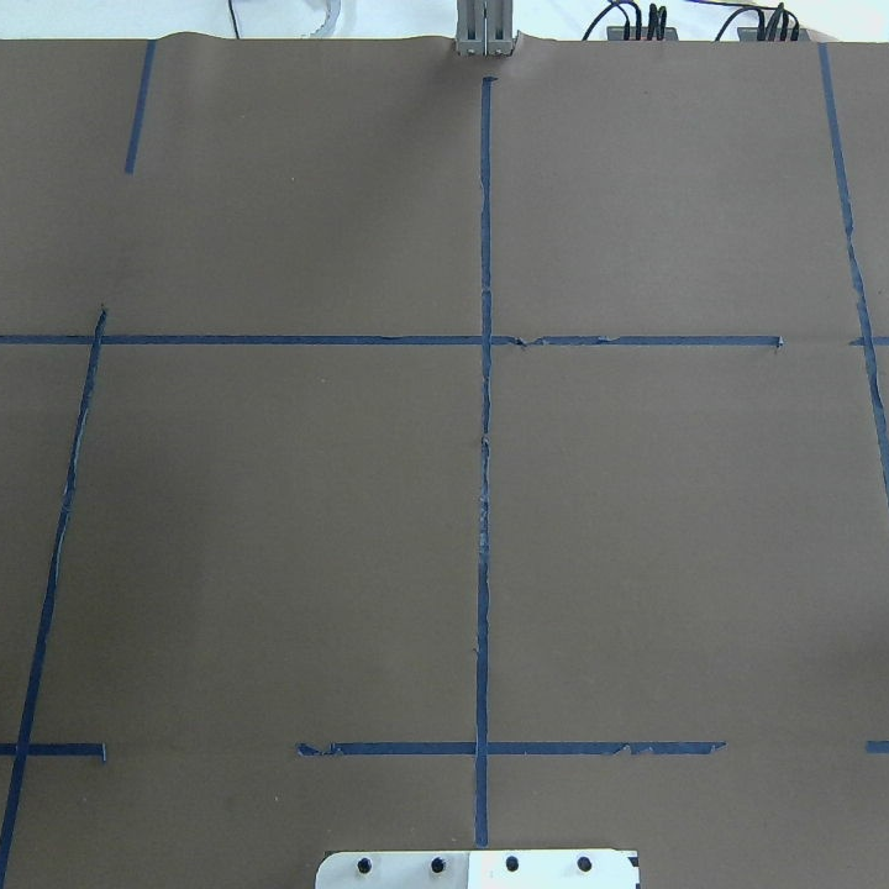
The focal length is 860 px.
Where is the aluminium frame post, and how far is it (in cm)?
(483, 27), 99.2 cm
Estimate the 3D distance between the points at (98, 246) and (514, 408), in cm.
49.0
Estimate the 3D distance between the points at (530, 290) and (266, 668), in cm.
46.5
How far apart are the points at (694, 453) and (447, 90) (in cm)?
52.5
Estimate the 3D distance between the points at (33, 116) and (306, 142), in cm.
32.0
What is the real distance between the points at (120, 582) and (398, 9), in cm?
86.8
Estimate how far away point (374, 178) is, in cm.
96.9
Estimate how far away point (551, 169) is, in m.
0.978
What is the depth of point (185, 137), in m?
0.979
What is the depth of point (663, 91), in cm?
101.5
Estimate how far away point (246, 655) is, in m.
0.786
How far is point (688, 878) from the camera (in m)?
0.719
